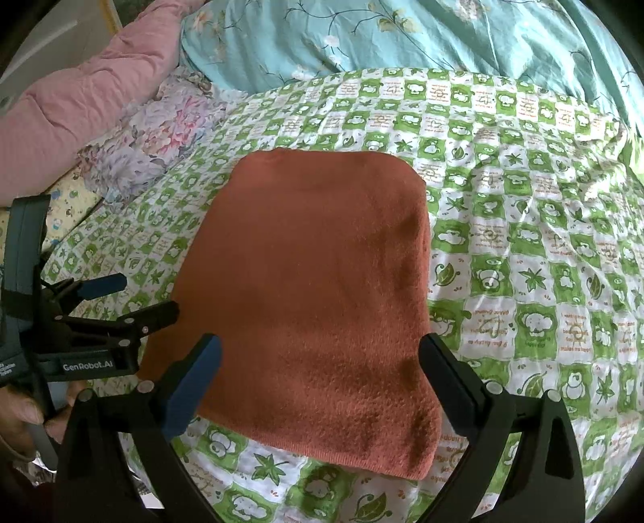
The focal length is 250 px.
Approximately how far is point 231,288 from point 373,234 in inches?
4.62

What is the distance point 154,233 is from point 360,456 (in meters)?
0.413

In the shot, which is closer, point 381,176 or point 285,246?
point 285,246

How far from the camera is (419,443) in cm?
9.7

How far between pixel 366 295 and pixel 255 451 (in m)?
0.141

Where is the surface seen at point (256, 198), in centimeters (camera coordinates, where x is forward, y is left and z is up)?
(24.7, 6.6, 6.9)

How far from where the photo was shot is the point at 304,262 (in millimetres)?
182

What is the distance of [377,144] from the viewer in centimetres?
31.7

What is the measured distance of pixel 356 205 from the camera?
0.209m

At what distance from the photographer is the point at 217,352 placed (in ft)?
0.328

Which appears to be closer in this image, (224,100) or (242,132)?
(242,132)

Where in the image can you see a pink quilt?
[69, 101]

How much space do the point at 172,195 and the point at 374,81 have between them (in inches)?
17.01

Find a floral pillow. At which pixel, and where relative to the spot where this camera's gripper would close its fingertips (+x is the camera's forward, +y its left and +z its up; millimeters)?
[161,132], offset (314, 382, 354)

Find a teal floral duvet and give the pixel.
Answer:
[402,36]

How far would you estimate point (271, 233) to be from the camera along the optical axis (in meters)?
0.207

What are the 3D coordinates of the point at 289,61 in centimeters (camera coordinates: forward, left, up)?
(40.6, 6.6, 44.8)

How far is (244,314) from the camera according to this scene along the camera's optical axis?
165 millimetres

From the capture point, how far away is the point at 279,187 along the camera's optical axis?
0.838 feet

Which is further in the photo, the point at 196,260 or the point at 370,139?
the point at 370,139
